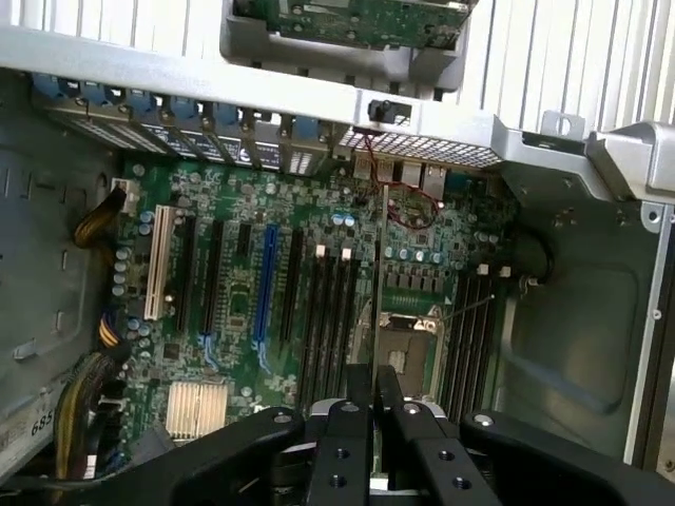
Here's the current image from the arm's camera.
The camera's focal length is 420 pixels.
farther from viewpoint the surface at (435, 30) vs the surface at (439, 347): The surface at (439, 347)
nearer to lens (the surface at (544, 125) / the surface at (257, 382)): The surface at (544, 125)
the surface at (567, 363) distance to camera: 11.2 inches
depth of the surface at (178, 318): 12.8 inches
est. distance the surface at (592, 371) to the surface at (435, 30): 10.2 inches
